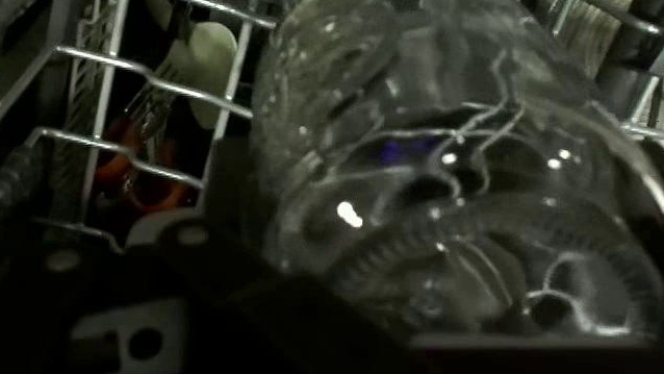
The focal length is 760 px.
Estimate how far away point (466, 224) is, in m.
0.12
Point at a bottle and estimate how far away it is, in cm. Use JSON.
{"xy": [456, 177], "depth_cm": 12.3}
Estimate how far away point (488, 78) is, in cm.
14.0
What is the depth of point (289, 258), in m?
0.13
